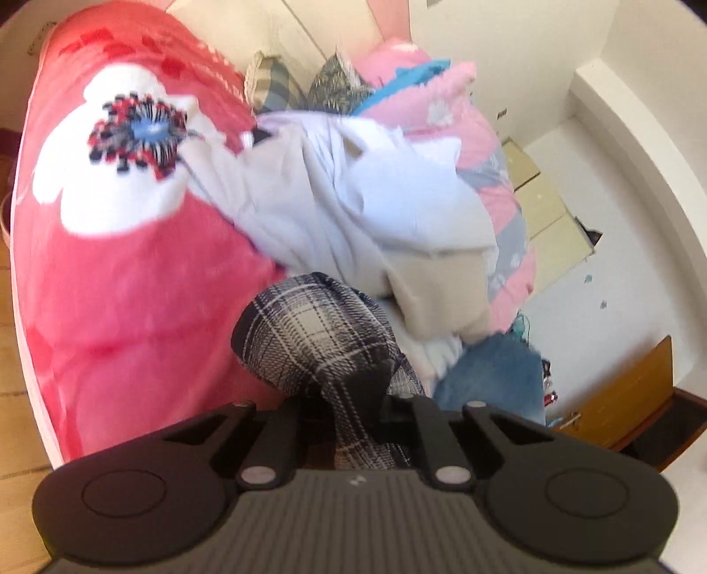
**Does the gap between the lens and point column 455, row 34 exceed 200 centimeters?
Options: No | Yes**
No

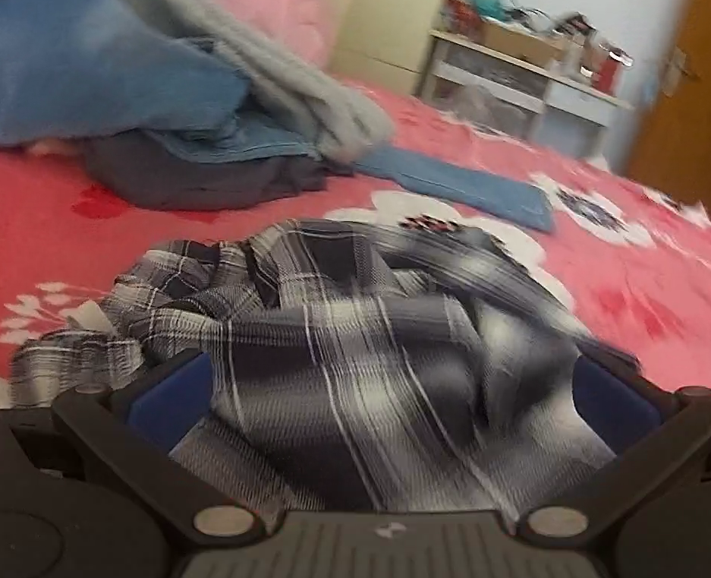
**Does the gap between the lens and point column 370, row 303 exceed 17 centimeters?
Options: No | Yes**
Yes

